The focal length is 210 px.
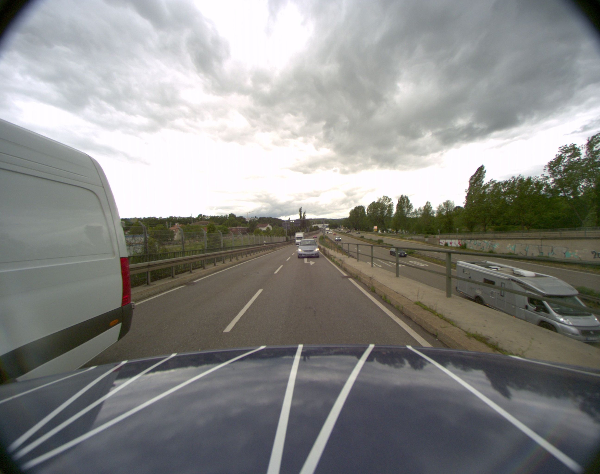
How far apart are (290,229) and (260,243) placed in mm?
38972

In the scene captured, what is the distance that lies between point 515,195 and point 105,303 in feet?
199

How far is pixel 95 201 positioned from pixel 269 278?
23.6ft

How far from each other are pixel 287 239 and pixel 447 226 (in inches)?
2228

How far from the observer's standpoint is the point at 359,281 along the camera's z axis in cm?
728

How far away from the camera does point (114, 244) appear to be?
7.90 ft

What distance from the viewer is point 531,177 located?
44.2 m

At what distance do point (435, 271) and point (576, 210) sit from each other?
4005 centimetres

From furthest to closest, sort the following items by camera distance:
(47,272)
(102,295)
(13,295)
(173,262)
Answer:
(173,262)
(102,295)
(47,272)
(13,295)

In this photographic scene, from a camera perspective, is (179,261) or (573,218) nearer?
(179,261)

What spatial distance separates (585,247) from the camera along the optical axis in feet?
84.6

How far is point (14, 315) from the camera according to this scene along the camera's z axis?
1584 millimetres

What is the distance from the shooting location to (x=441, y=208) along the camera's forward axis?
243 feet

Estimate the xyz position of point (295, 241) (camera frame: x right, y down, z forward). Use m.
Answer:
(-1.73, 0.63, 67.27)

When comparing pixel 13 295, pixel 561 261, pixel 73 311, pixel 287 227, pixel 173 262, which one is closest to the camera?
pixel 13 295

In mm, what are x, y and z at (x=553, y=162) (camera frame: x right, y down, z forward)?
(45730, -13851, 38196)

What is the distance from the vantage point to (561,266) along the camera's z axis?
26.5 m

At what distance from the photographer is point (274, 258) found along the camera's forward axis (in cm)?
1877

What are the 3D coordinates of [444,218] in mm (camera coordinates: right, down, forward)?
(48726, -6976, 71886)

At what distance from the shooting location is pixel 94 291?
2.20m

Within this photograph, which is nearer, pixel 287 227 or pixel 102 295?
pixel 102 295

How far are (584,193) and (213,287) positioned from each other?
55.1m

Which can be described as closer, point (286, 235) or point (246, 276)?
point (246, 276)
